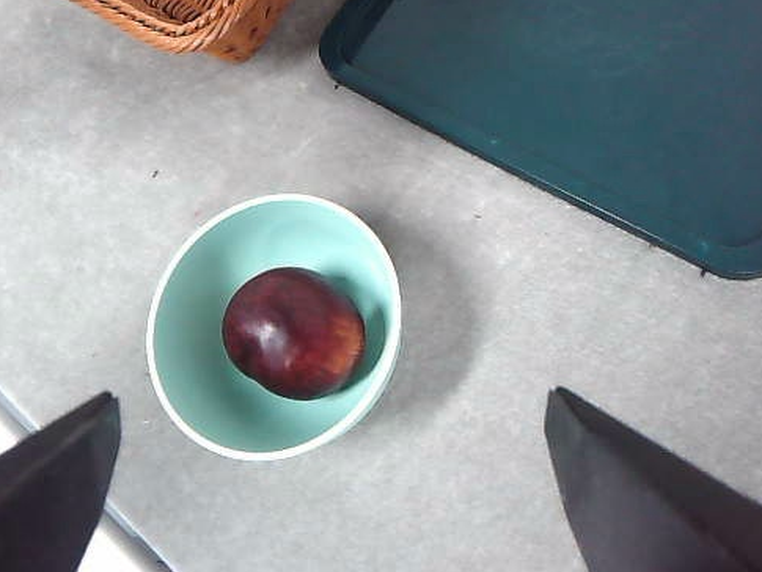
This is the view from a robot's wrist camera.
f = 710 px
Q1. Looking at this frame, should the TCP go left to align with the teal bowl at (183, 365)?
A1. yes

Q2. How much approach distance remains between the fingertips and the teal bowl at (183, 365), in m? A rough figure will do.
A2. The teal bowl at (183, 365): 0.19 m.

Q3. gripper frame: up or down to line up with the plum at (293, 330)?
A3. The gripper should go down.

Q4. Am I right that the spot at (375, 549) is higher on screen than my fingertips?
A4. No.

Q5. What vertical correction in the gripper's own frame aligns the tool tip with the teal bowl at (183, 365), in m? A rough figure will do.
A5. Go 0.10 m down.

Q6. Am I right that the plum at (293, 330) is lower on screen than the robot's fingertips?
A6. No.

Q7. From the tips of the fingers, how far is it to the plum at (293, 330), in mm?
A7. approx 182 mm

